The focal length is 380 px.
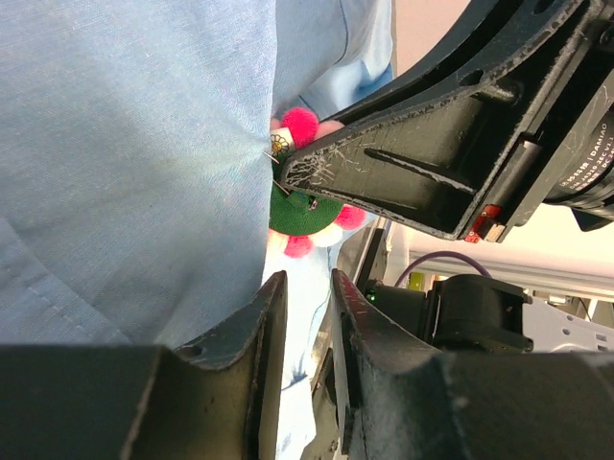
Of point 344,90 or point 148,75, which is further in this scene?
point 344,90

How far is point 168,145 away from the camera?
107 millimetres

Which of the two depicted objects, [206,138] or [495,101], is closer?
[206,138]

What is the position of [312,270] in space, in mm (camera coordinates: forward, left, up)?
(251, 0, -26)

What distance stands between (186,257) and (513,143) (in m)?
0.127

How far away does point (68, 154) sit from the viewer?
8.4cm

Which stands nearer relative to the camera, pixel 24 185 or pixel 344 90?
pixel 24 185

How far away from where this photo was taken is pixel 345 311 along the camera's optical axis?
0.339ft

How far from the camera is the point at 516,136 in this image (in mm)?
140

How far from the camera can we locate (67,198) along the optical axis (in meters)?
0.086

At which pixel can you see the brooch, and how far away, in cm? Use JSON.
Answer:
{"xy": [305, 206], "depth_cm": 16.6}

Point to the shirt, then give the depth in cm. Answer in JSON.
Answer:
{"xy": [134, 144], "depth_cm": 9.8}

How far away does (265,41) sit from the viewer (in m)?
0.136

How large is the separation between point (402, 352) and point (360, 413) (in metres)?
0.019

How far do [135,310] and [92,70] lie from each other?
65mm

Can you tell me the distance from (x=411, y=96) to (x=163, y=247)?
119 millimetres

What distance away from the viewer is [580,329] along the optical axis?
330 millimetres

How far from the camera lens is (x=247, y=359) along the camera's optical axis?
70 mm

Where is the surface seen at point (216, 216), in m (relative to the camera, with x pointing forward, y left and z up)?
(0.133, 0.034, 0.005)
